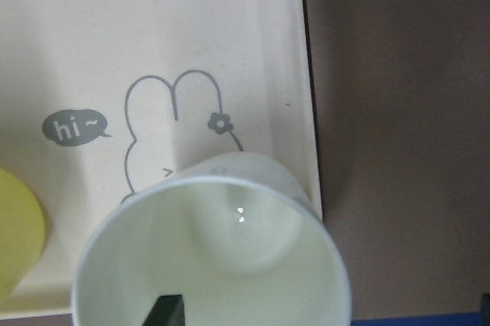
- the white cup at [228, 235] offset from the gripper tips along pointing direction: 0.059 meters
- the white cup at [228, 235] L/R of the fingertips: left
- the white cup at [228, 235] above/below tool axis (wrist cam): 0.003 meters up
